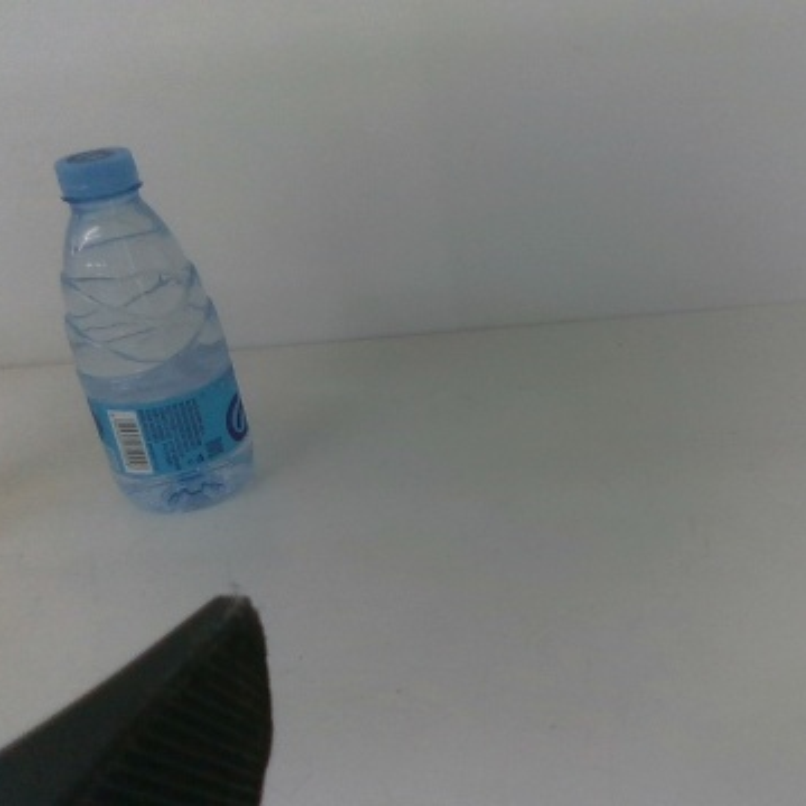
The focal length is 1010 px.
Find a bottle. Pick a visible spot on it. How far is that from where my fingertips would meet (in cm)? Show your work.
Where the fingertips would meet: pixel (569, 681), depth ≈ 11.9 cm
Bottle: pixel (142, 316), depth ≈ 44.0 cm
Forward = object depth - fingertip depth = 44.0 - 11.9 = 32.1 cm
Right of the fingertips ≈ -16.6 cm
Down from the fingertips ≈ -7.2 cm
Straight-line distance = √(forward² + right² + down²) = √(32.1² + (-16.6)² + (-7.2)²) = 36.8 cm
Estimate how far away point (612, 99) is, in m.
0.575
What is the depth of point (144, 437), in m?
0.457
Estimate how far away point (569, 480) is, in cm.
47.5
